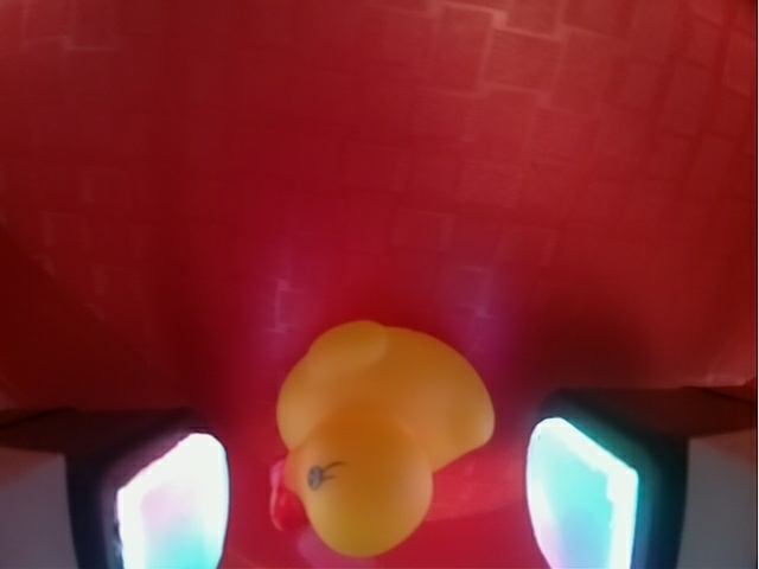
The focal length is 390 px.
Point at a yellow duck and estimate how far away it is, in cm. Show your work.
Location: (383, 403)
Endpoints: (305, 508), (442, 341)
Span in the image = sqrt((442 - 305)^2 + (508 - 341)^2) = 216 px
True span: about 3.2 cm
Distance from the camera = focal length * true span / span in the image = 390 * 3.2 / 216 = 5.8 cm
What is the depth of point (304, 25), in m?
0.051
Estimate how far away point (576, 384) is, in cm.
7.4
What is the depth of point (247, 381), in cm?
7.5
